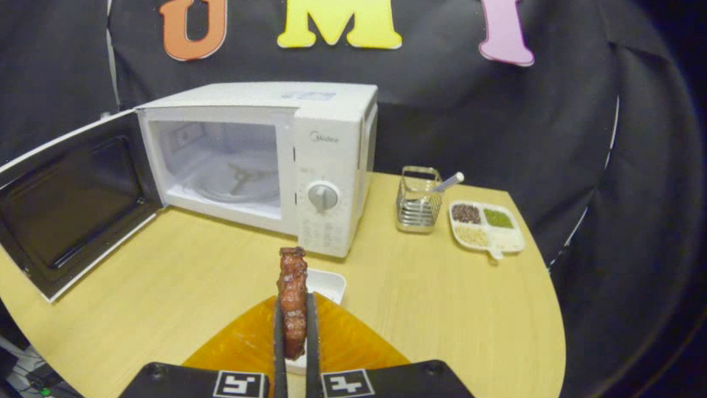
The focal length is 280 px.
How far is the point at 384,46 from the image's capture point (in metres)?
0.625

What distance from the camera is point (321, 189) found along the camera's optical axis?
0.357m

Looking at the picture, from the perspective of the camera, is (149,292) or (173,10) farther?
(173,10)

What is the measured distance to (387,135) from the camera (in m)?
0.749

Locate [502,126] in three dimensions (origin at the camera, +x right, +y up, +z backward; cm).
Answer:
(42.7, 21.4, -66.2)

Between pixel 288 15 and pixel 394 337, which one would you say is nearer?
pixel 394 337

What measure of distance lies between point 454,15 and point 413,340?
0.790m

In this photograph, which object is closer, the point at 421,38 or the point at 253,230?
the point at 253,230

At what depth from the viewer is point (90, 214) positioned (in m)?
0.313

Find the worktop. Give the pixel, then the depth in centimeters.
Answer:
[177,287], 33.1 centimeters

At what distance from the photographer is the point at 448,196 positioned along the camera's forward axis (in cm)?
64.6

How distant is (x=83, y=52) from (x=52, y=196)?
0.925m

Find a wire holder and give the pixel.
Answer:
(418, 199)

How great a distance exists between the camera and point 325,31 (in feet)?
2.058

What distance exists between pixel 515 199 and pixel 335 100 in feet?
2.197

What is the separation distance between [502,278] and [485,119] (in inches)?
18.71

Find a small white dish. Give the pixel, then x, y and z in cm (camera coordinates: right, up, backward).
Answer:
[325, 282], at (-3.3, -12.9, -36.0)

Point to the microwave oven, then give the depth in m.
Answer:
(281,158), 0.384 m

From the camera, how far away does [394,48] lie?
24.55 inches

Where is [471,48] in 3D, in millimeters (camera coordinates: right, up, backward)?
(338, 423, -573)

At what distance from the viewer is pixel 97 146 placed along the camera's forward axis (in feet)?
0.987
